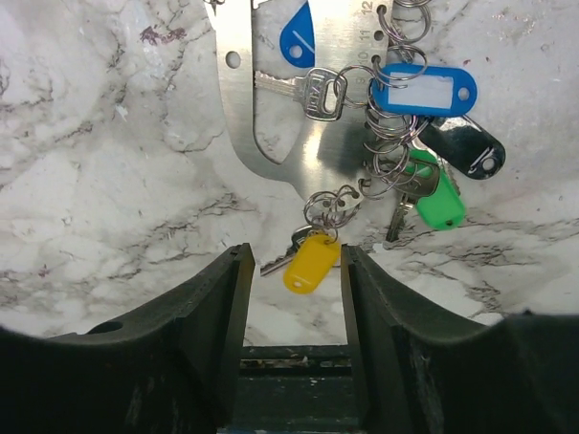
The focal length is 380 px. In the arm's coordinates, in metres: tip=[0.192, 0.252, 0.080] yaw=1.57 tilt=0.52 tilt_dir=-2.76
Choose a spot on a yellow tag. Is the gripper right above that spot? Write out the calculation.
Yellow tag: at (318, 254)
Going straight down, the gripper lands at: (324, 196)
Error right in the picture ≈ -0.004 m
Error up in the picture ≈ -0.037 m
Picture right, in the arm's axes = (cos(yaw), sin(yaw)) = (cos(1.57), sin(1.57)) = (0.001, 1.000)
Picture up, in the arm's axes = (-sin(yaw), cos(yaw)) = (-1.000, 0.001)
Move = error right × picture right + error up × picture up = -0.004 × (0.001, 1.000) + (-0.037) × (-1.000, 0.001) = (0.037, -0.004) m
New position = tip + move = (0.192, 0.252) + (0.037, -0.004) = (0.229, 0.248) m
Length of the move = √(0.037² + (-0.004)²) = 0.037 m
Lined up (within 0.02 m)? 0.037 ≥ 0.02, so no
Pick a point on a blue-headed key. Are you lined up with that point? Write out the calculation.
Blue-headed key: at (443, 92)
Going straight down, the gripper lands at: (324, 196)
Error right in the picture ≈ 0.057 m
Error up in the picture ≈ 0.056 m
Picture right, in the arm's axes = (cos(yaw), sin(yaw)) = (cos(1.57), sin(1.57)) = (0.001, 1.000)
Picture up, in the arm's axes = (-sin(yaw), cos(yaw)) = (-1.000, 0.001)
Move = error right × picture right + error up × picture up = 0.057 × (0.001, 1.000) + 0.056 × (-1.000, 0.001) = (-0.056, 0.057) m
New position = tip + move = (0.192, 0.252) + (-0.056, 0.057) = (0.136, 0.309) m
Length of the move = √((-0.056)² + 0.057²) = 0.080 m
Lined up (within 0.02 m)? 0.080 ≥ 0.02, so no
